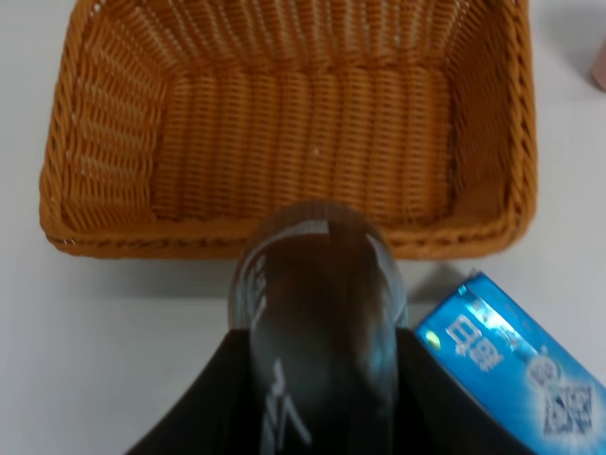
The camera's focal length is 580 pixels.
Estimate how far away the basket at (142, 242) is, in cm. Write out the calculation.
Real span ≈ 29.0 cm
Opposite edges: (49, 129), (535, 129)
Span in the image = 535 − 49 = 486 px
Distance = focal length × real span ÷ span in the image = 580 × 29.0 ÷ 486 = 34.6 cm
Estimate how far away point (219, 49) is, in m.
0.427
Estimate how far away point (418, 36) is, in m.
0.393
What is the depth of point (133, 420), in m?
0.398
